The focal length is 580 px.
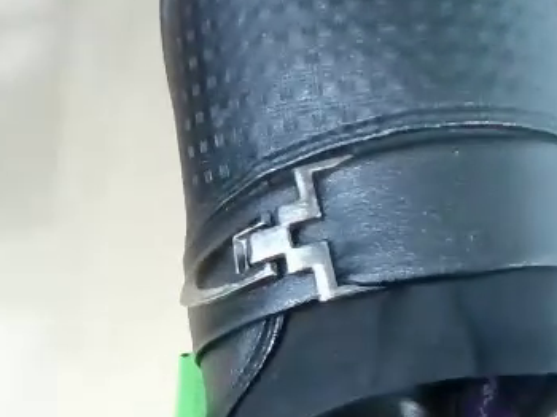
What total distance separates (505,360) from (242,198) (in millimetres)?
55

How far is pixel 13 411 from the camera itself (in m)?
0.257

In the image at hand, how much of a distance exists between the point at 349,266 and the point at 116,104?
0.156 meters

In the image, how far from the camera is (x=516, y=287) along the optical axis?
0.308 feet

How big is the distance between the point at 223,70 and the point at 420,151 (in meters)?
0.042

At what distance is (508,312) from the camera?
3.65 inches

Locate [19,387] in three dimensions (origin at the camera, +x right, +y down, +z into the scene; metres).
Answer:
(-0.126, 0.087, 0.253)

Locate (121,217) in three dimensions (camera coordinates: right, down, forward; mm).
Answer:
(-66, 3, 238)

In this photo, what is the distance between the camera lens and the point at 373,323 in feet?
0.307

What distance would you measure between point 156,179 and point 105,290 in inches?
2.23

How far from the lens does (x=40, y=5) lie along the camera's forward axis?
201 millimetres

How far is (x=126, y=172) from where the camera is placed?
0.762 feet

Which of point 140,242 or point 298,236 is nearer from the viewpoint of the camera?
point 298,236

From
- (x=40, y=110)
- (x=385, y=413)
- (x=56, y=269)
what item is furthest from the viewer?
(x=56, y=269)

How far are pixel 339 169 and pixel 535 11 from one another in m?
0.056

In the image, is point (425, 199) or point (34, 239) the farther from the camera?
point (34, 239)

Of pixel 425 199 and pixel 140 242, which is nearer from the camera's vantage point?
pixel 425 199

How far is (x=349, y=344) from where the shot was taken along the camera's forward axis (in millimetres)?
94

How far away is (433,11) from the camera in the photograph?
0.339 ft

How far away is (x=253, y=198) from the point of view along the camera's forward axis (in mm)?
105

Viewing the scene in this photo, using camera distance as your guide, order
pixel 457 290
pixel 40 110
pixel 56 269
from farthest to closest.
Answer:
pixel 56 269 > pixel 40 110 > pixel 457 290

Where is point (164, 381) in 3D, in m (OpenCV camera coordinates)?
(-0.055, 0.084, 0.270)

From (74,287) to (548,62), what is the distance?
210 mm
